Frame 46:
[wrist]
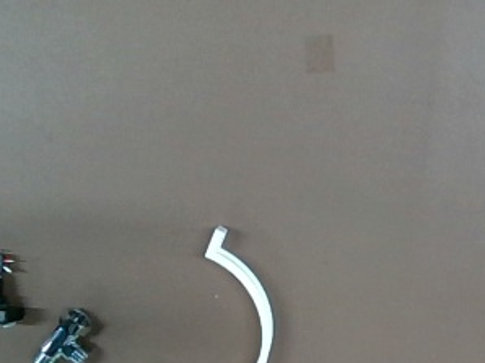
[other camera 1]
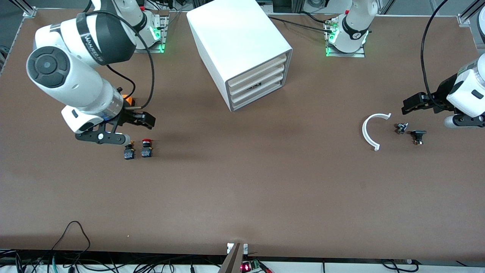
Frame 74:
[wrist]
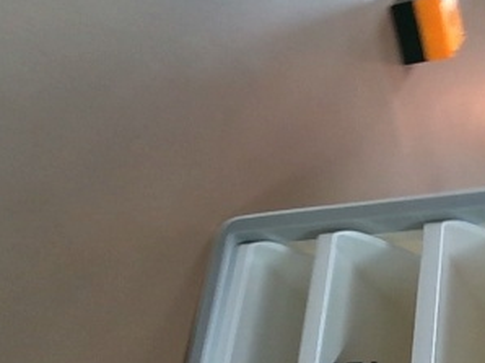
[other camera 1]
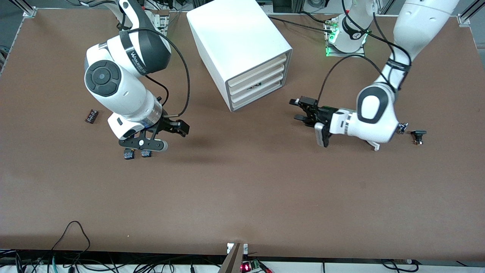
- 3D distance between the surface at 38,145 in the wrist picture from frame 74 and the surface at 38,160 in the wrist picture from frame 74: 0.7 centimeters
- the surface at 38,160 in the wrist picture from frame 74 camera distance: 32.3 centimeters
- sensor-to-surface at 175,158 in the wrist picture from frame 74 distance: 40.9 centimeters
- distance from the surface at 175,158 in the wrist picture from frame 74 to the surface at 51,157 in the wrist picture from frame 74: 9.4 centimeters
